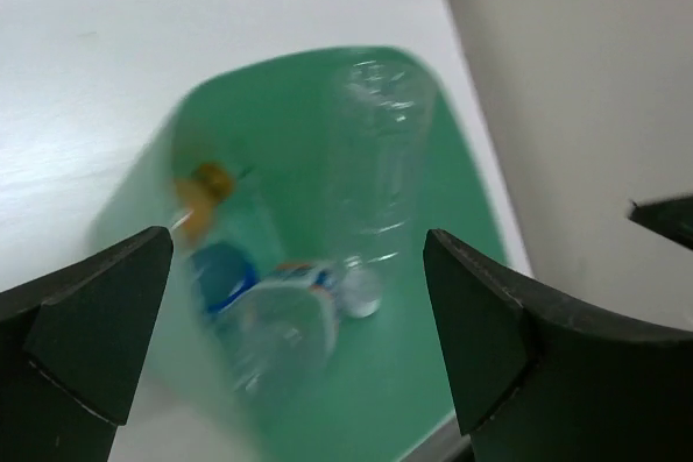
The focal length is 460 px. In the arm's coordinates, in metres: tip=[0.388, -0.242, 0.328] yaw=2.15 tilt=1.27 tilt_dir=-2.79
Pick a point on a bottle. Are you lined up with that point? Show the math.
Bottle: pixel (381, 100)
Where the gripper would land if it went straight down: (95, 294)
Error right in the image ≈ 0.114 m
Error up in the image ≈ 0.117 m
Image right, in the arm's axes = (cos(yaw), sin(yaw)) = (cos(2.15), sin(2.15)) = (-0.547, 0.837)
Image up, in the arm's axes = (-sin(yaw), cos(yaw)) = (-0.837, -0.547)
Move = error right × image right + error up × image up = 0.114 × (-0.547, 0.837) + 0.117 × (-0.837, -0.547) = (-0.160, 0.031) m
Goal = tip + move = (0.388, -0.242) + (-0.160, 0.031) = (0.228, -0.211) m
Length of the move = √((-0.160)² + 0.031²) = 0.163 m
Lined up (within 0.02 m)? 0.163 ≥ 0.02, so no
